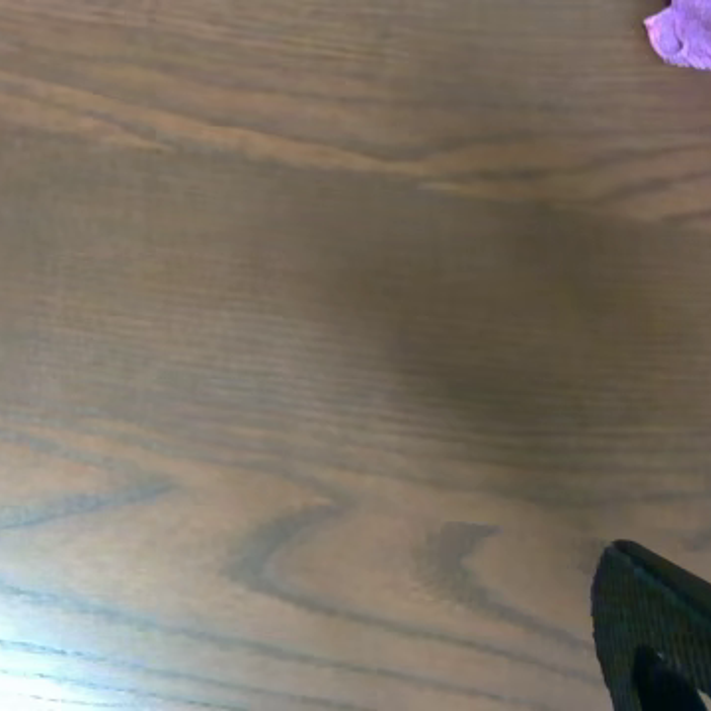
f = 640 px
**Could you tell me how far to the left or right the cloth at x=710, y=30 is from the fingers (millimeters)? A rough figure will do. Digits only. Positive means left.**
-256

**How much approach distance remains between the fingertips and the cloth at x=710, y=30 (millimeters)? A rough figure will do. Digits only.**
354

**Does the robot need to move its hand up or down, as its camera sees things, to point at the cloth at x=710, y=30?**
up

